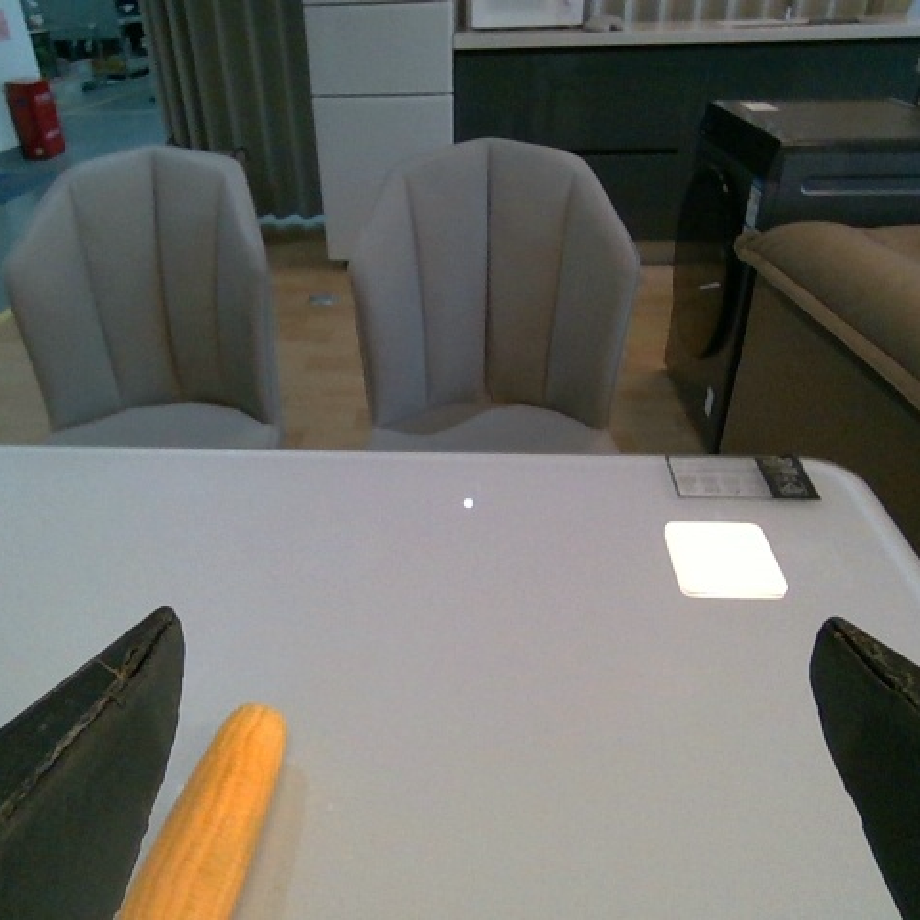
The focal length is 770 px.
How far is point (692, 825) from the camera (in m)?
0.453
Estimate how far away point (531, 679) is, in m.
0.550
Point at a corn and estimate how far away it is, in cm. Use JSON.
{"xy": [192, 873], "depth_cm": 36.5}
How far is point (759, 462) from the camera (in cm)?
78.3
